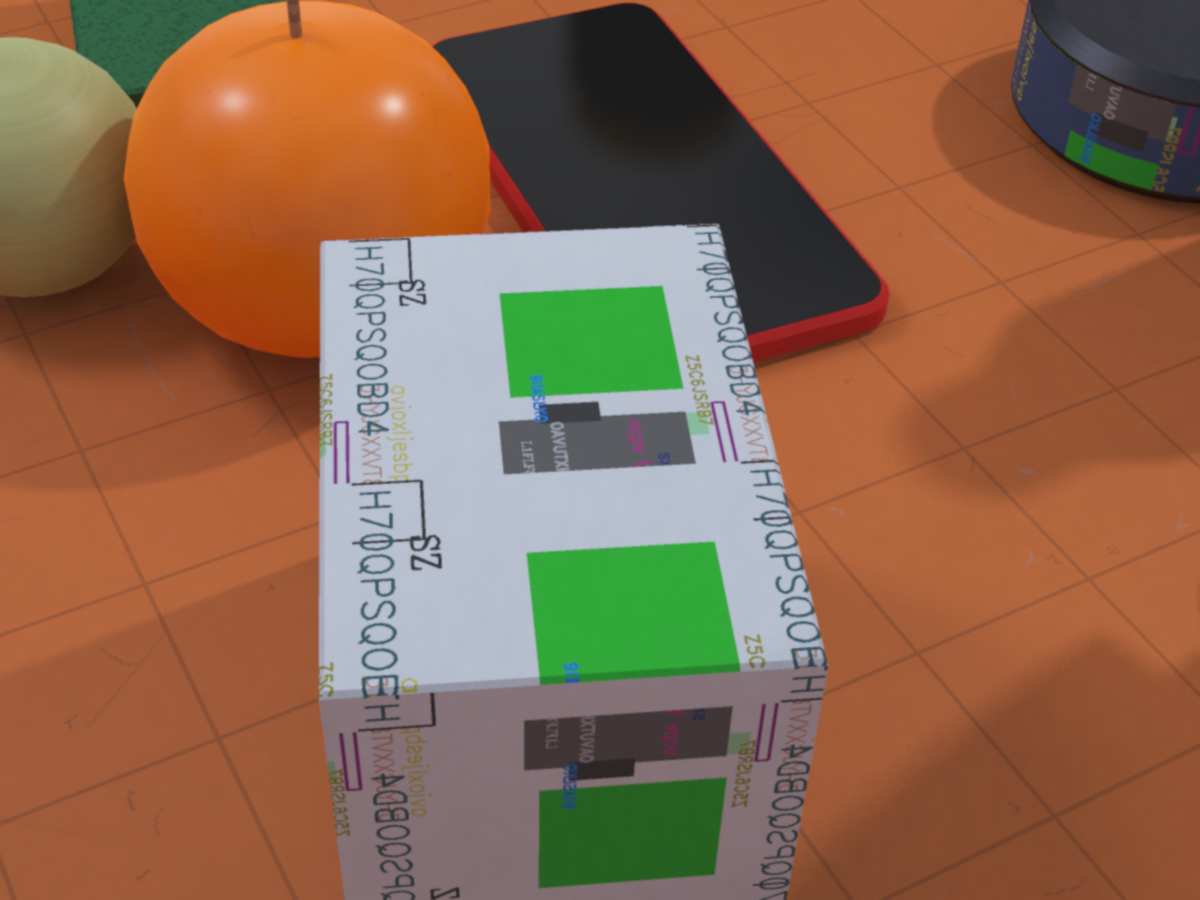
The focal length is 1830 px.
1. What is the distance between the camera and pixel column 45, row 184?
38.3 cm
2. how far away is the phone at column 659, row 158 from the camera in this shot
45.1 cm
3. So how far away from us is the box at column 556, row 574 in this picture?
26.1 cm
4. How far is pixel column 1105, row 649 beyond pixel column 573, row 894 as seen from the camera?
6.9 cm
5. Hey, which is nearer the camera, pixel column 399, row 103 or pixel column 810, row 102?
pixel column 399, row 103
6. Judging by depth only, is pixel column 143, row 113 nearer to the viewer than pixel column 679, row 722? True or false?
false
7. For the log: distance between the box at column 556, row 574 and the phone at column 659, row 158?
21.2 cm
